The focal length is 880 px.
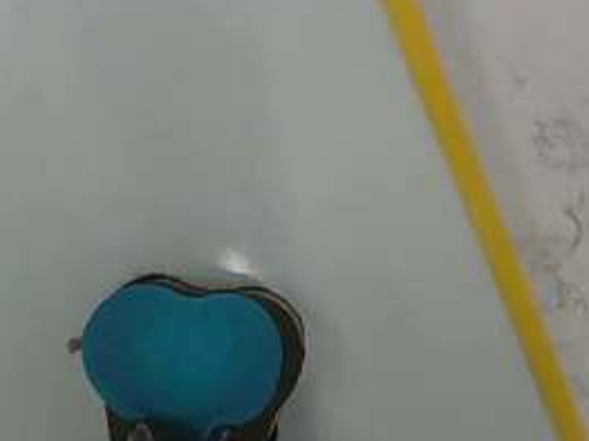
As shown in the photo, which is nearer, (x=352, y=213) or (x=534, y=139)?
(x=352, y=213)

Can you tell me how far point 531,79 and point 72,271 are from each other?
182mm

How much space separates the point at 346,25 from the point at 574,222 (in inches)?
5.11

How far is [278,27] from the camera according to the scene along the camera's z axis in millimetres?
159

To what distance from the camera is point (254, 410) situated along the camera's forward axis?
0.141 m

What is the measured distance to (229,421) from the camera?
0.139 m

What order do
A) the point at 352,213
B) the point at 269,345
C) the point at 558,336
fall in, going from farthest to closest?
the point at 558,336 → the point at 352,213 → the point at 269,345

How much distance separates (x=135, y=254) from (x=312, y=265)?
0.033 meters

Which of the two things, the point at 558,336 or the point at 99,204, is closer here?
the point at 99,204

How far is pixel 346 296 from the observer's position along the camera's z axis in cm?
16.7

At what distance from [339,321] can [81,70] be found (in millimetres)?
65

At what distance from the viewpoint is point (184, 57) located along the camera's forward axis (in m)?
0.155

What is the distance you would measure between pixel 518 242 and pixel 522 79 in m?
0.056

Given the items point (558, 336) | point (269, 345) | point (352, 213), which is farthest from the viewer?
point (558, 336)

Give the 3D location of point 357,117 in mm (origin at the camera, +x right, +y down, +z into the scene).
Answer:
(11, -18, 165)

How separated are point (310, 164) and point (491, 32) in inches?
6.07

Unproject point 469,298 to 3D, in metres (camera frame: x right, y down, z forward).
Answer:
(0.033, 0.015, 0.173)

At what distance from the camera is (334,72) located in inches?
6.41

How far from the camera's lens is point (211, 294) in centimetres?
14.4

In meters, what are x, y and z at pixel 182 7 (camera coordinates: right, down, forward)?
(-0.020, -0.036, 0.155)

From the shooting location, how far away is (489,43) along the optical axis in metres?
0.294

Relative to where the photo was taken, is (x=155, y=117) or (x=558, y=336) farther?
(x=558, y=336)

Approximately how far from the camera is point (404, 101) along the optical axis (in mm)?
167
